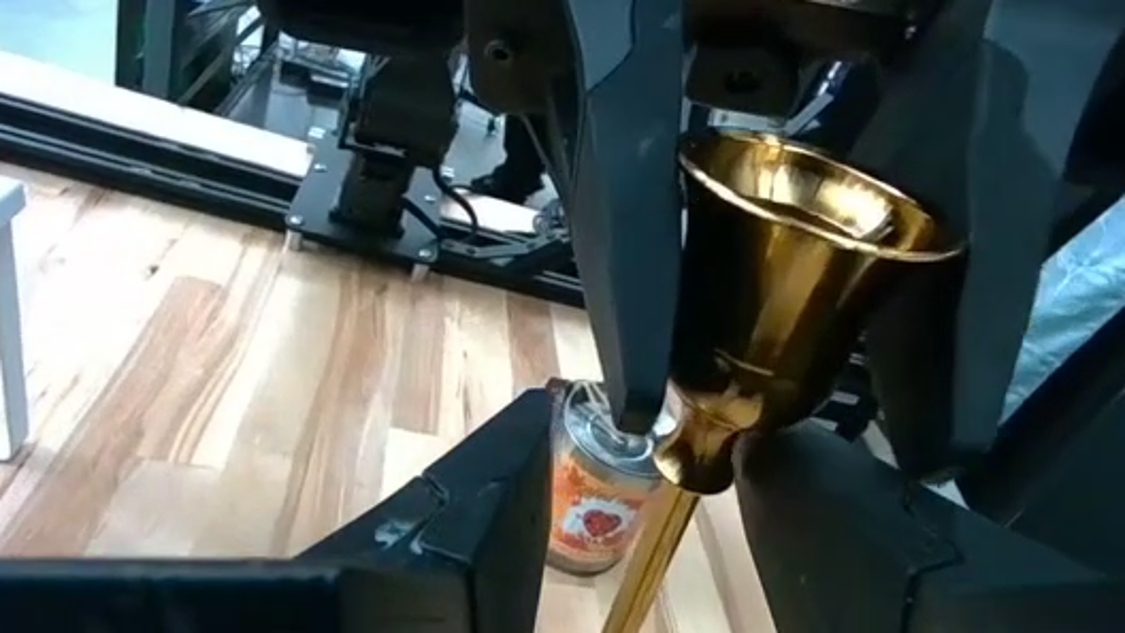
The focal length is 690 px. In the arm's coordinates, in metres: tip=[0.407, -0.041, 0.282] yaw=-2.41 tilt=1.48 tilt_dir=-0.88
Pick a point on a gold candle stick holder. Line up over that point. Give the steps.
Gold candle stick holder: pixel (814, 246)
Going straight down, the gripper lands at: (648, 435)
Error right in the image ~ -0.002 m
Error up in the image ~ -0.024 m (measured parallel to the ground, though from here the point appears above the landing spot)
Image right, in the arm's axes = (cos(yaw), sin(yaw)) = (cos(-2.41), sin(-2.41)) = (-0.744, -0.668)
Image up, in the arm's axes = (-sin(yaw), cos(yaw)) = (0.668, -0.744)
Move = error right * image right + error up * image up = -0.002 * (-0.744, -0.668) + (-0.024) * (0.668, -0.744) = (-0.015, 0.019) m
Goal = tip + move = (0.407, -0.041) + (-0.015, 0.019) = (0.392, -0.022) m
Distance to move = sqrt((-0.015)**2 + 0.019**2) = 0.024 m
Lined up before moving (within 0.02 m)? 0.024 >= 0.02, so no
